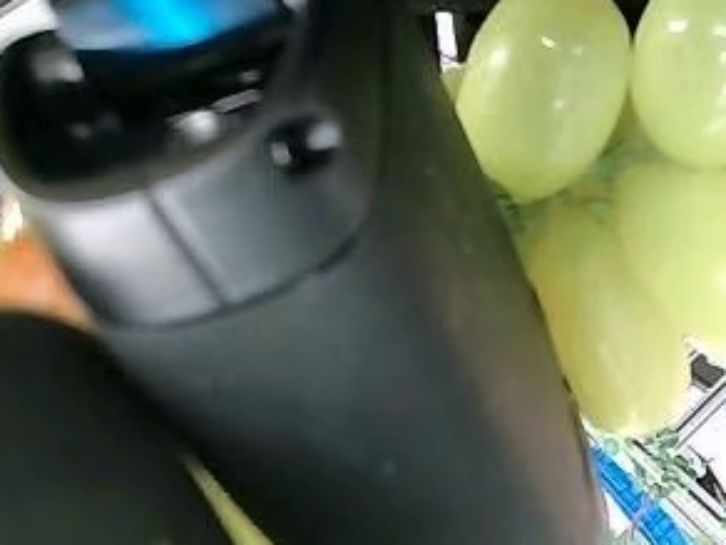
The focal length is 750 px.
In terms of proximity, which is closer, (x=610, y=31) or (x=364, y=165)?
(x=364, y=165)

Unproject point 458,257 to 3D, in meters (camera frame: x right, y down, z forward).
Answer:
(0.008, -0.001, 0.063)

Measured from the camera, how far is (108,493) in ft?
0.20

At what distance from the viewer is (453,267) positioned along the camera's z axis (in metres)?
0.06

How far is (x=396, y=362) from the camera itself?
0.06m

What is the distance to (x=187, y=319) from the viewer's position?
5.8 cm

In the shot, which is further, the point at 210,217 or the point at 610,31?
the point at 610,31

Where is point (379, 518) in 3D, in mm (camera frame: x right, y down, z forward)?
(2, 22, 70)

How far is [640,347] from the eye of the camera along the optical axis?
87 millimetres

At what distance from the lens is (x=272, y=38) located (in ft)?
0.18

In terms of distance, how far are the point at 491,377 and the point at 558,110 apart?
38 millimetres

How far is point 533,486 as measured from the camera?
0.07 m

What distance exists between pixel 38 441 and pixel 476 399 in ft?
0.11

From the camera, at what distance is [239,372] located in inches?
2.38

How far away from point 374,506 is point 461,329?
1.8 centimetres

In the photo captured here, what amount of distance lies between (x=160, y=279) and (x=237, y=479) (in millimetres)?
20
